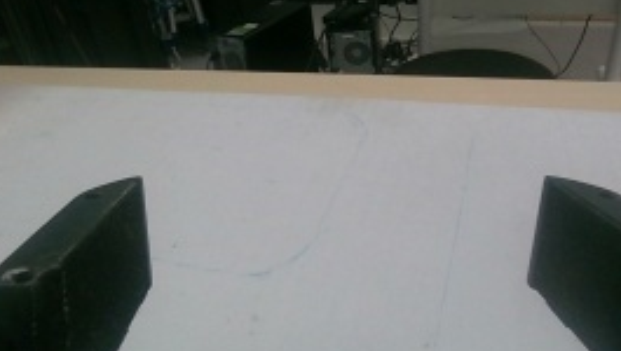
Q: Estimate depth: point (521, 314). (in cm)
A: 22.0
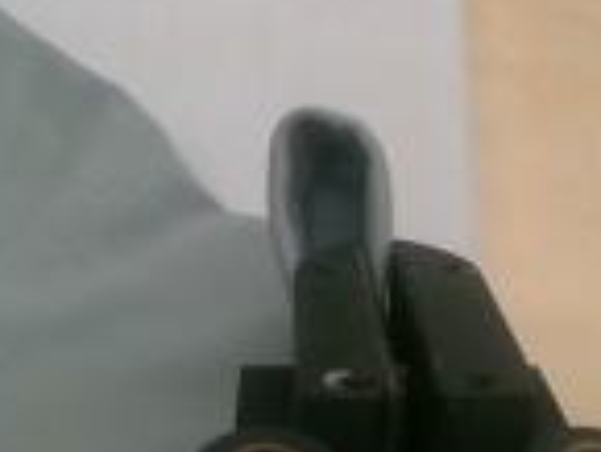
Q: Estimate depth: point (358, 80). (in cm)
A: 20.7
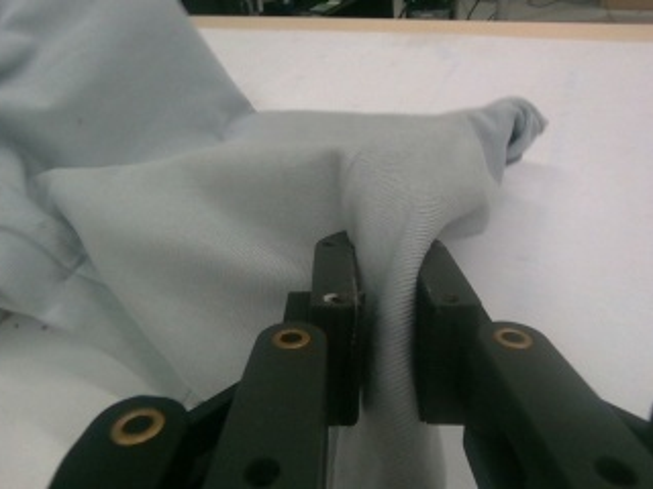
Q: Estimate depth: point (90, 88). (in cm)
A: 20.5
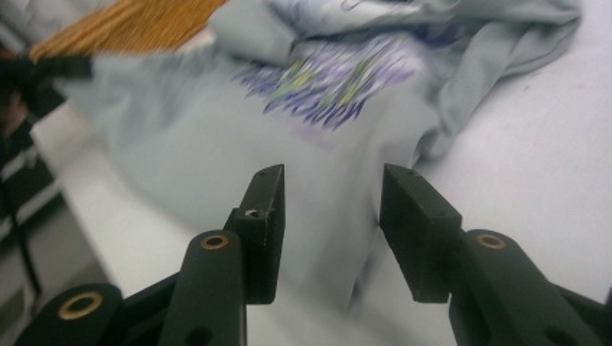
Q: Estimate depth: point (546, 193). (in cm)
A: 12.1
